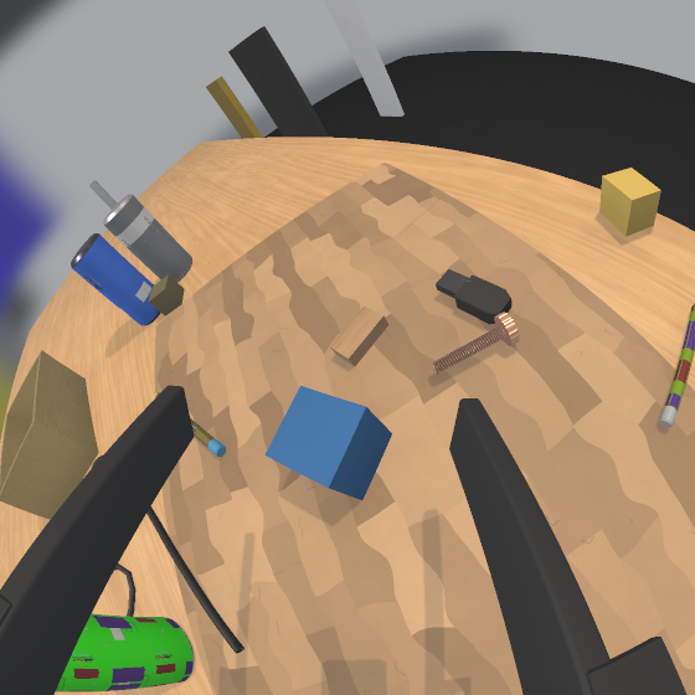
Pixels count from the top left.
<question>Camera distance of pixel (462, 166)?
[A] 297 millimeters
[B] 423 millimeters</question>
<answer>[A]</answer>
<question>Does the block near (359, 335) appear deeper in the image than the cube near (330, 442)?
[A] No
[B] Yes</question>
<answer>[B]</answer>
<question>I want to know how far the pen near (680, 375) is from the camera.
[A] 212 millimeters
[B] 379 millimeters
[C] 678 millimeters
[D] 118 millimeters</question>
<answer>[D]</answer>
<question>Pixel (645, 139) farther than the pencil near (206, 438) by?
[A] 223 millimeters
[B] 1020 millimeters
[C] 104 millimeters
[D] 477 millimeters</question>
<answer>[B]</answer>
<question>Check whether the distance from the camera to the bolt near (503, 331) exceeds 100 millimeters.
[A] Yes
[B] No</question>
<answer>[A]</answer>
<question>Give the depth of the plug near (475, 295) relative to the camera.
[A] 404 millimeters
[B] 832 millimeters
[C] 95 millimeters
[D] 196 millimeters</question>
<answer>[D]</answer>
<question>How far is the block near (359, 335) located from the cube near (330, 442)?
[A] 86 millimeters
[B] 163 millimeters</question>
<answer>[A]</answer>
